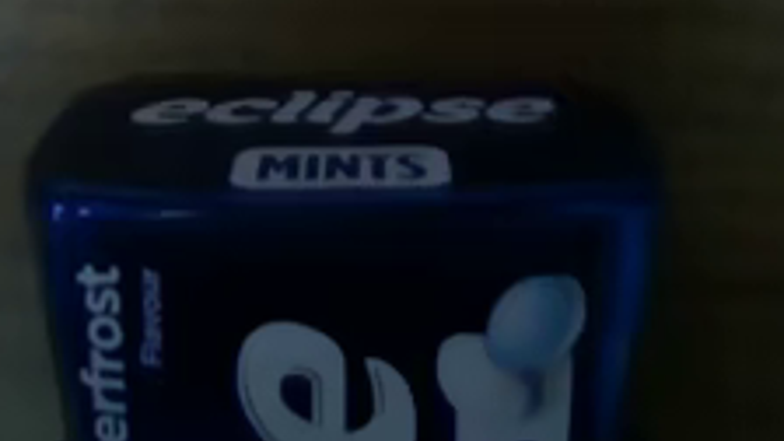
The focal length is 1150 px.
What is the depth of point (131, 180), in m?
0.07
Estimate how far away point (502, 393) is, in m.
0.07
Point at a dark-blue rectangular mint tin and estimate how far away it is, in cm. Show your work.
Location: (344, 383)
Edge pixels: (61, 386), (624, 386)
Apparent size = 624 - 61 = 563 px
Real size ≈ 3.4 cm
Depth = focal length · real size / apparent size = 1150 · 3.4 / 563 = 6.9 cm
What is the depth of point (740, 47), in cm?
8.7
